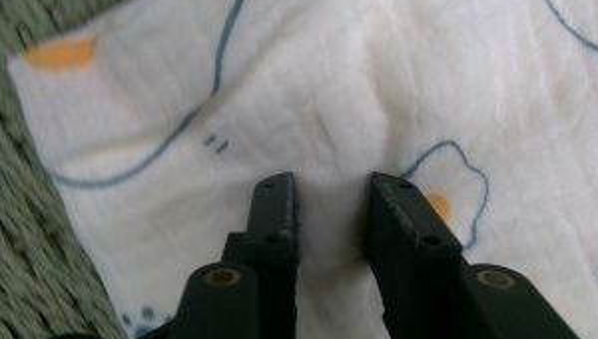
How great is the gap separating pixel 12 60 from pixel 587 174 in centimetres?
14.5

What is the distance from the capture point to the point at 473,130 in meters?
0.097

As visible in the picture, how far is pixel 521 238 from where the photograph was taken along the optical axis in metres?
0.097

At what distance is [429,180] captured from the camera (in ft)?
0.330

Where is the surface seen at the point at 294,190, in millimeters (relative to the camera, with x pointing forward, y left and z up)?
(101, 1, -5)

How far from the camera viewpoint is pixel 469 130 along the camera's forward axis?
9.7 centimetres

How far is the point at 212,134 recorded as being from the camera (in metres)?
0.098

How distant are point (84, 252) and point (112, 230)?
0.020 meters

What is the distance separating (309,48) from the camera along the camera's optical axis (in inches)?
3.69

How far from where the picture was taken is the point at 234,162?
100 millimetres

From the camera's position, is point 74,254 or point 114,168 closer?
point 114,168

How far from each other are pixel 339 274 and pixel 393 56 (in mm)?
51

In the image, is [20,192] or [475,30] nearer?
[475,30]

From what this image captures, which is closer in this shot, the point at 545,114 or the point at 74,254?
the point at 545,114

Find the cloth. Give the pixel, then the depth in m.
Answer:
(351, 64), 0.095 m

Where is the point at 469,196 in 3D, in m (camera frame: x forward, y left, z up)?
(0.099, -0.039, -0.006)

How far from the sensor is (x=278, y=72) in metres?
0.093
